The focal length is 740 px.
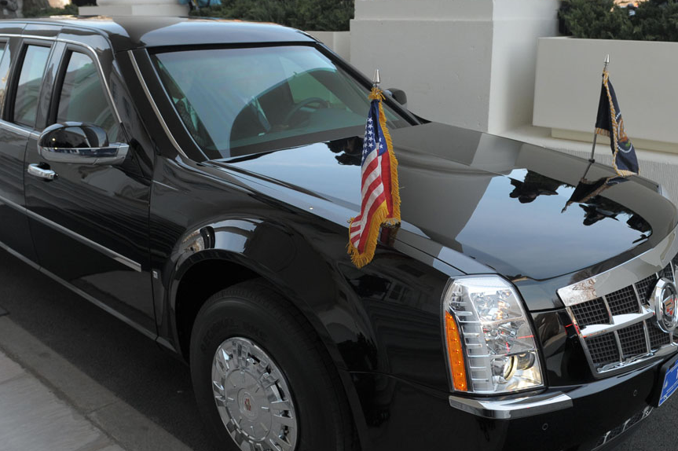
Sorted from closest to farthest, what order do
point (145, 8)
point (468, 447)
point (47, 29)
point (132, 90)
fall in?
1. point (468, 447)
2. point (132, 90)
3. point (47, 29)
4. point (145, 8)

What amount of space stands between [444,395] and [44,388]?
91.2 inches

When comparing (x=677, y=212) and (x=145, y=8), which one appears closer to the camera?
(x=677, y=212)

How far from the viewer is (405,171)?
3.10m

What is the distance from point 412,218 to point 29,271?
12.1 feet

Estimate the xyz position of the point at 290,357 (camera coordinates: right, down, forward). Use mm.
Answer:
(-168, 455, 2563)

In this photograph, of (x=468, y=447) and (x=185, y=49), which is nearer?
(x=468, y=447)

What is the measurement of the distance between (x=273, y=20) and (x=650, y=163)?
4.72 metres

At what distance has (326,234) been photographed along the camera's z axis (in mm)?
2547

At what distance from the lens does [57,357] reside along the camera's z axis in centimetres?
403

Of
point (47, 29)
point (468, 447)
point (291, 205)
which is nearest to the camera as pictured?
point (468, 447)

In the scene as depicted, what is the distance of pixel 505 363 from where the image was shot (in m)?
2.25

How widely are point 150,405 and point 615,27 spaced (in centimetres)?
418

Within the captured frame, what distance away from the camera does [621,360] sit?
8.08 ft

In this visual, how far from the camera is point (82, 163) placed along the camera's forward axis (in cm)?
344

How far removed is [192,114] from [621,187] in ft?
6.33

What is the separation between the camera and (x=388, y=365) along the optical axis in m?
2.34

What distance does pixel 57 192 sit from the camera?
3.74 m

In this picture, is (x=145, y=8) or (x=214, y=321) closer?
(x=214, y=321)

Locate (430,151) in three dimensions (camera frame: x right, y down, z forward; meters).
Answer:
(0.43, -0.35, 3.48)

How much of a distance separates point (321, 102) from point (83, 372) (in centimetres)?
188

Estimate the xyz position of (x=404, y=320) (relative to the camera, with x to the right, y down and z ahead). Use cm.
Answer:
(21, 30, 231)

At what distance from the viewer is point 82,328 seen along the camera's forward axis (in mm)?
4405
